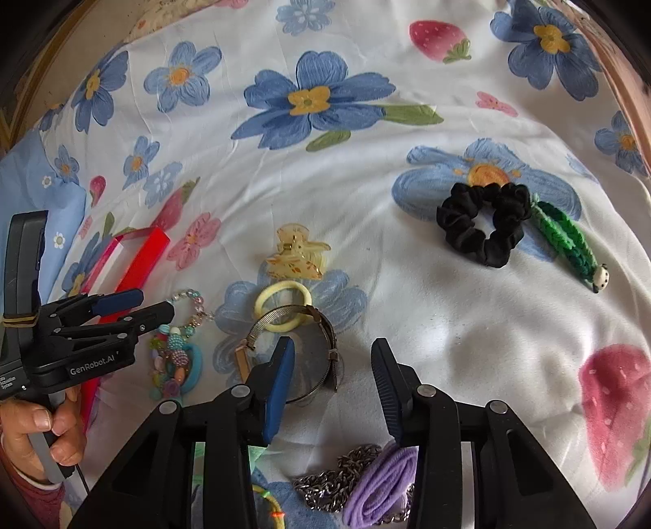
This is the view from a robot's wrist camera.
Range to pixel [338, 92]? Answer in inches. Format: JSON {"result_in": 13.1}
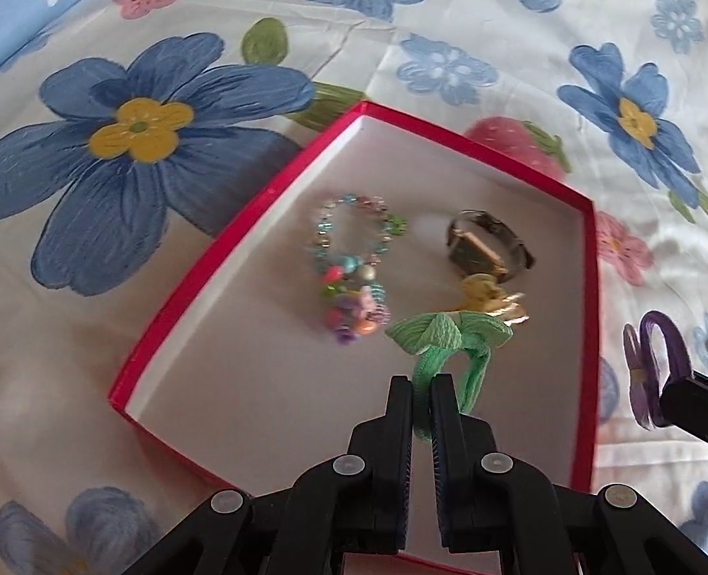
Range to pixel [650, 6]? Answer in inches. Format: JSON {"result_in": 14.0}
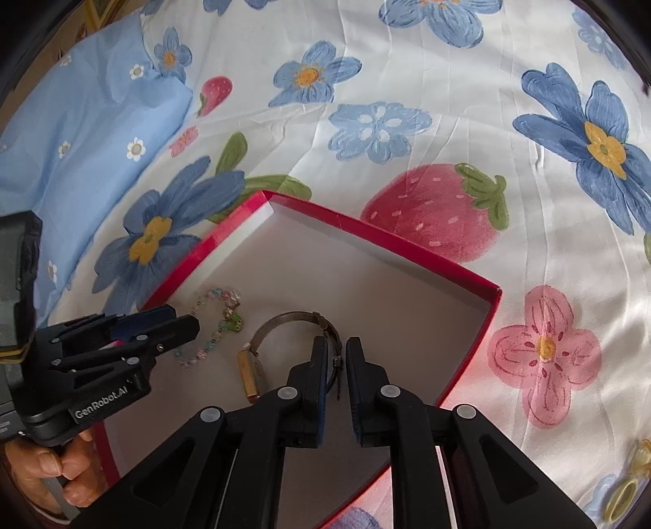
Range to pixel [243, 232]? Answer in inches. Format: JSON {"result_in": 8.7}
